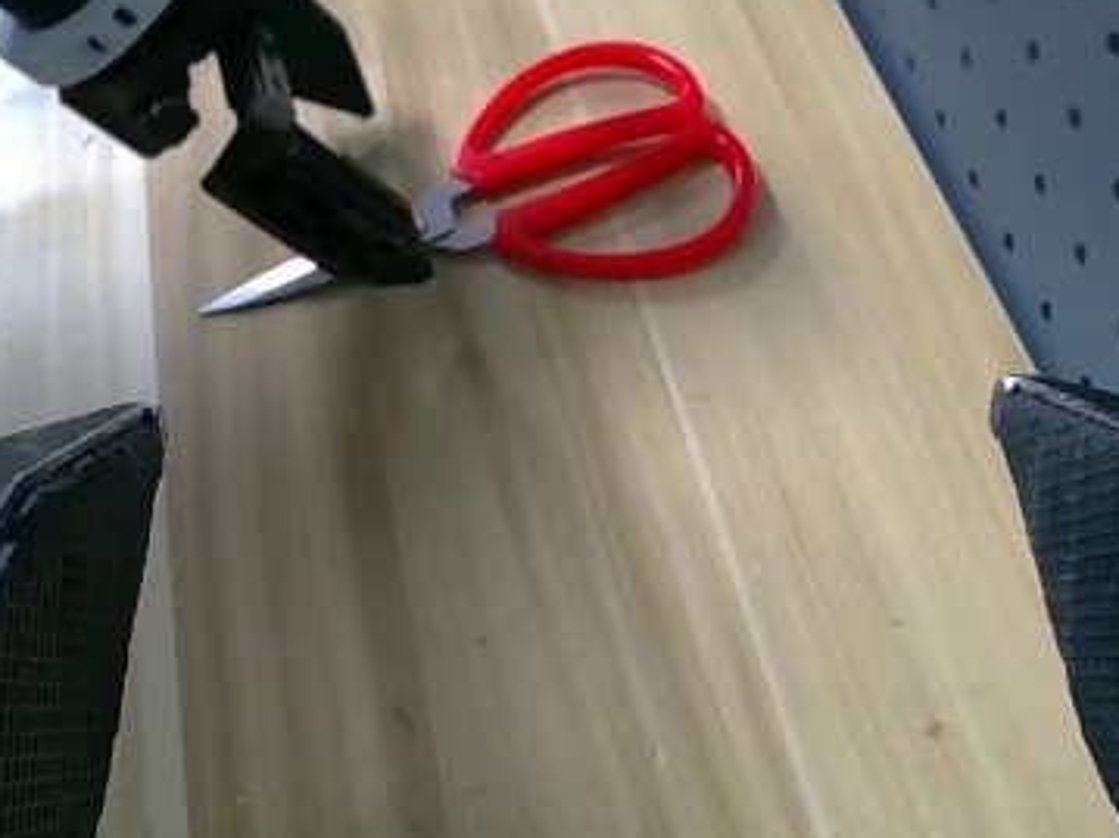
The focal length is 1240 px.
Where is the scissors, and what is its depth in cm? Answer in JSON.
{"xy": [643, 147], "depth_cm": 38.2}
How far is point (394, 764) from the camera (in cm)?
28.0
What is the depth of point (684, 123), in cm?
37.8
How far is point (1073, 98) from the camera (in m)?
0.307
